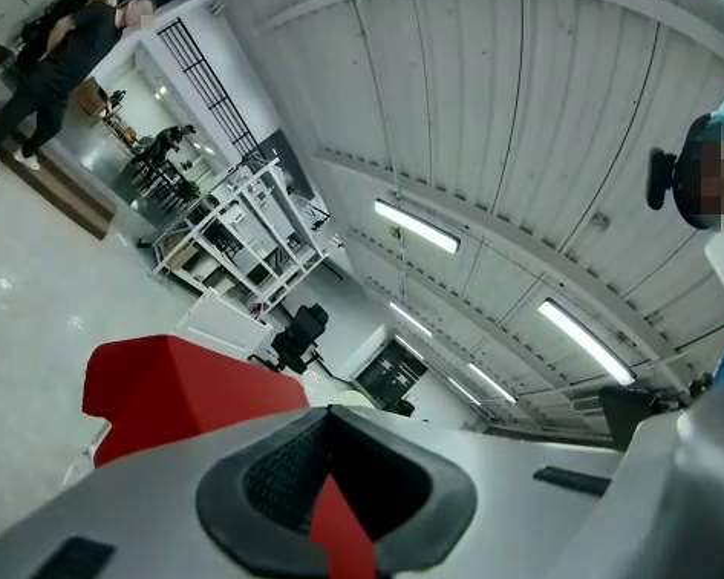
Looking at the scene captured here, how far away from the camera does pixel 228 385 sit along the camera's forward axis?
0.401 m

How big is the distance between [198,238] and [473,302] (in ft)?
12.307

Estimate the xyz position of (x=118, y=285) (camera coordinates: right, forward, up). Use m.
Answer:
(-1.926, 1.239, 0.045)

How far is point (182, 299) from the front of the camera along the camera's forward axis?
83.23 inches

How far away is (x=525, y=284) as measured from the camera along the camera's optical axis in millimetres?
2353

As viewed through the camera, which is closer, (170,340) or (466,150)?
(170,340)

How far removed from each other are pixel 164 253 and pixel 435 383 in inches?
205.39

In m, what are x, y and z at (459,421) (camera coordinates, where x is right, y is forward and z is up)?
(2.171, 4.467, -2.784)

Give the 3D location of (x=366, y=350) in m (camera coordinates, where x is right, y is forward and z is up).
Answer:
(0.109, 4.599, -1.220)

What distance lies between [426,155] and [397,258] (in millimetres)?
2166

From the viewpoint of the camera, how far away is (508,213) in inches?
76.11

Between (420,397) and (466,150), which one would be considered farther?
(420,397)

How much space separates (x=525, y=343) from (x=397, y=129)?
3224mm

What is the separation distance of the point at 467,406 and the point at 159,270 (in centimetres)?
596.4

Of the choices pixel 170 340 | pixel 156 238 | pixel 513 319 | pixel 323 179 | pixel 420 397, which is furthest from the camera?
pixel 420 397

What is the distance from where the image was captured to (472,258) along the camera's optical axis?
274.9 centimetres

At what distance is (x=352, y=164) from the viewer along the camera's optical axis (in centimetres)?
280.5

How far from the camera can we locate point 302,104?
253.3 cm

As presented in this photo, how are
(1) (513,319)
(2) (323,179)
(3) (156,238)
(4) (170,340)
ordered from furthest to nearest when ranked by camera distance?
(2) (323,179), (1) (513,319), (3) (156,238), (4) (170,340)

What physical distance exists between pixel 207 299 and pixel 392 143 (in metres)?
2.433

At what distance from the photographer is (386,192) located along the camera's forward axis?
2.946 metres

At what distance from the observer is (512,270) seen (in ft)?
7.826

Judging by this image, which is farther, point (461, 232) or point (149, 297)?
point (461, 232)
